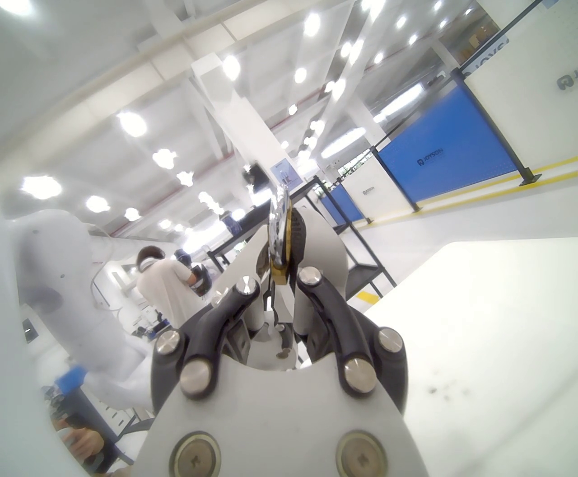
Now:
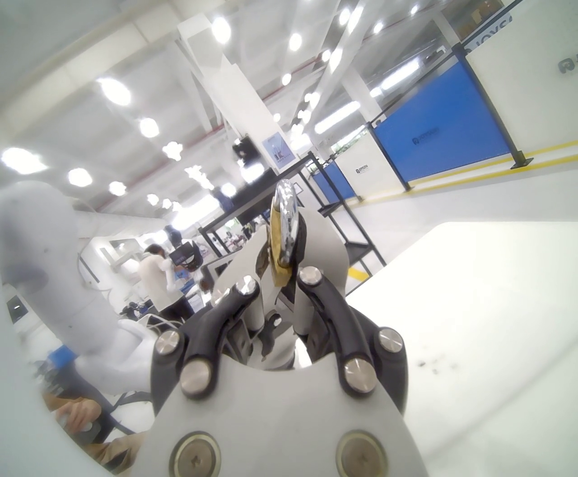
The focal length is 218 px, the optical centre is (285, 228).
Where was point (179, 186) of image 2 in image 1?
[190, 211]
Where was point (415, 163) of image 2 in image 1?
[422, 183]
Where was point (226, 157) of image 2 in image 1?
[236, 183]
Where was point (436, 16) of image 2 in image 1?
[434, 43]
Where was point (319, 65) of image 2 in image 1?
[323, 95]
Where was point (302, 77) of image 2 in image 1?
[308, 107]
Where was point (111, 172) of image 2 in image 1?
[127, 199]
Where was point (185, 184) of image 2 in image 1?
[197, 209]
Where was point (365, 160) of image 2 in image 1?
[371, 182]
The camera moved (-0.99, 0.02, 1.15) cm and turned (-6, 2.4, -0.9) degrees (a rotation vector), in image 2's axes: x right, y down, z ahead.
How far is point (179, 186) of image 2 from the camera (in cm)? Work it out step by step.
In image 1: (190, 211)
Lens distortion: small
Corrected for the turn = (190, 211) rotated by (6, -2.4, 0.9) degrees = (178, 186)
Shift in x = 178 − 179 = -1 px, too small to triangulate
Estimated depth ≈ 573.3 cm
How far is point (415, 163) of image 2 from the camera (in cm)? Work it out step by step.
In image 1: (422, 183)
Lens distortion: small
Corrected for the turn = (422, 183) rotated by (6, -2.4, 0.9) degrees = (414, 162)
Shift in x = 414 − 415 = -1 px, too small to triangulate
Estimated depth ≈ 274.7 cm
